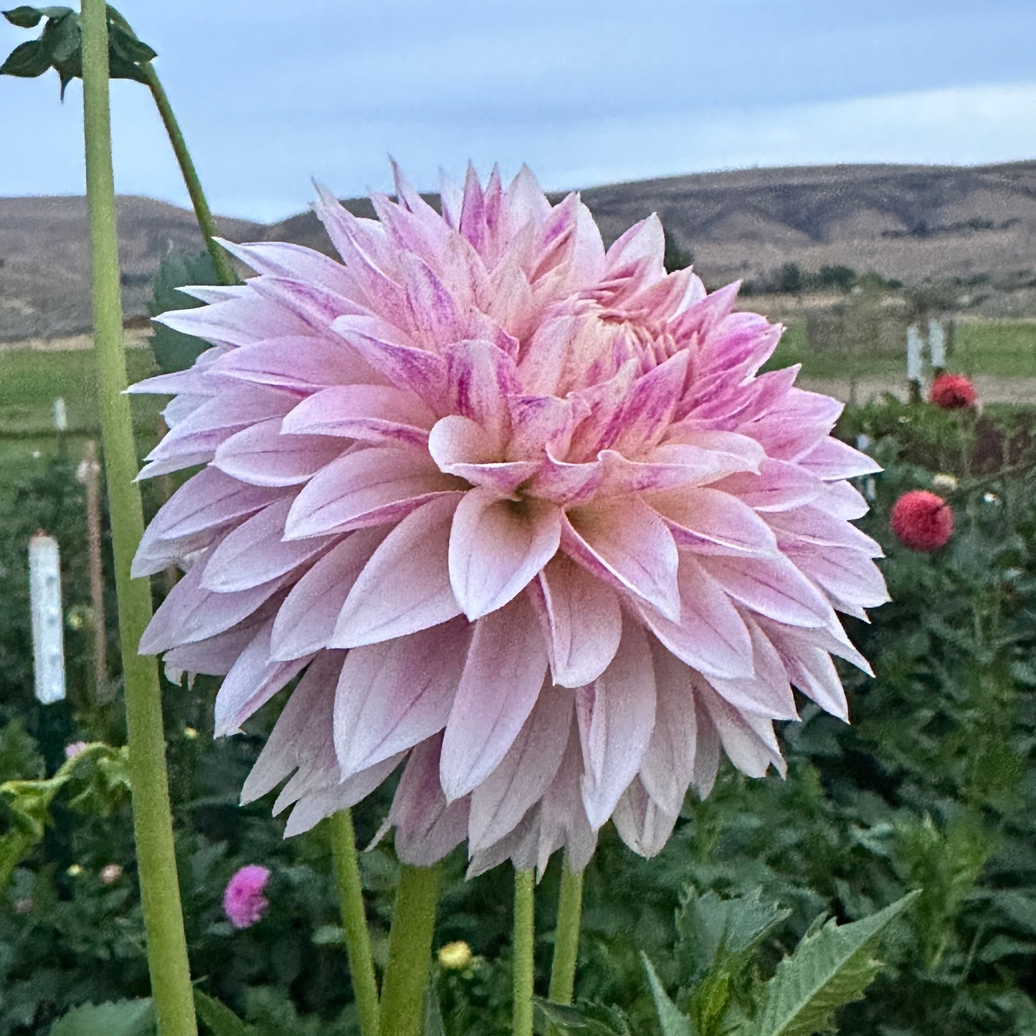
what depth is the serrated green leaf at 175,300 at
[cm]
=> 68 centimetres
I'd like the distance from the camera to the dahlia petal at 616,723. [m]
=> 0.47 metres
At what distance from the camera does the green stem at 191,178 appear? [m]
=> 0.58 metres
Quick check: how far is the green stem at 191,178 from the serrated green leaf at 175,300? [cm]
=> 11 centimetres
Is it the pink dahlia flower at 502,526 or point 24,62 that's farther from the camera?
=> Point 24,62
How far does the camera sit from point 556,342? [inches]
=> 19 inches
